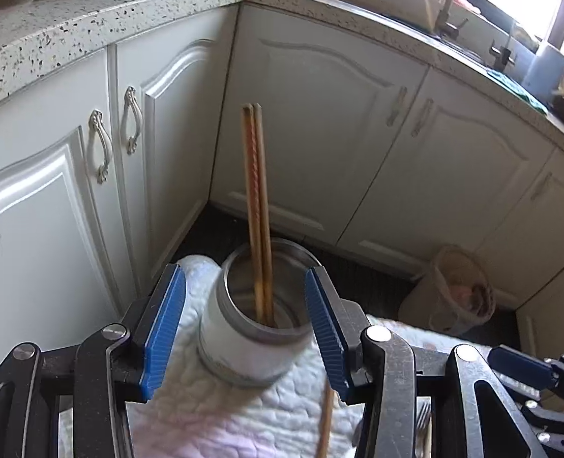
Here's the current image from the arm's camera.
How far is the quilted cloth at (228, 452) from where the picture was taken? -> 0.234 m
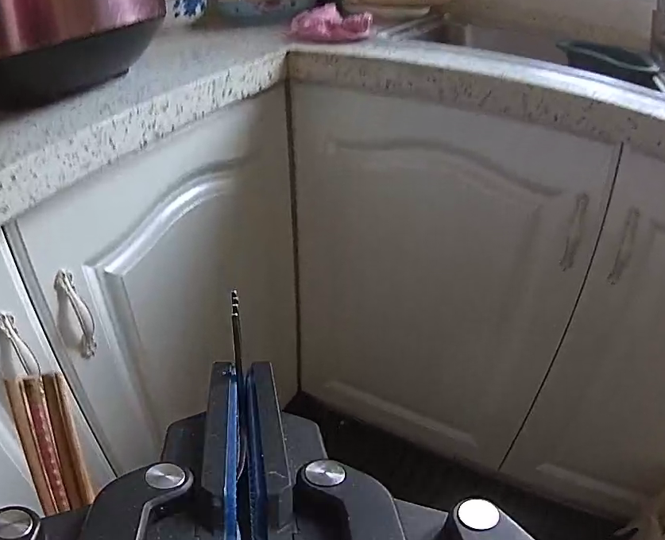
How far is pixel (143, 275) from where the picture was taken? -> 0.511 m
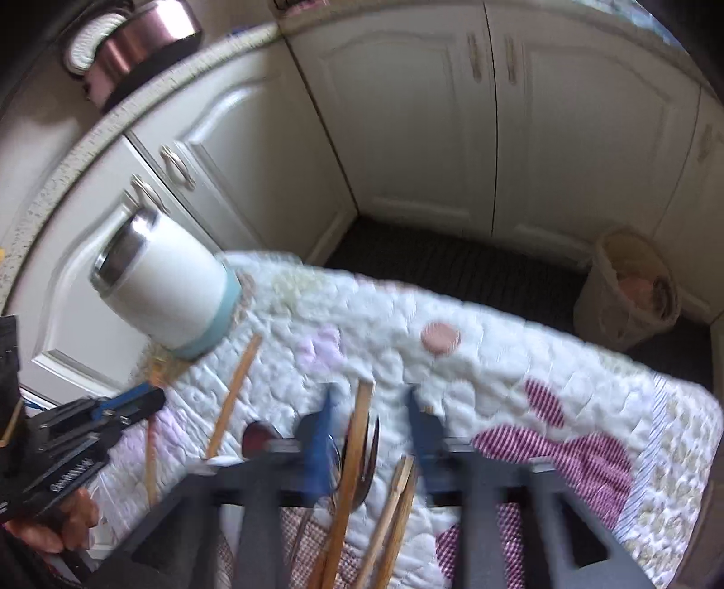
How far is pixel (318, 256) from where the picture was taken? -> 0.822 m
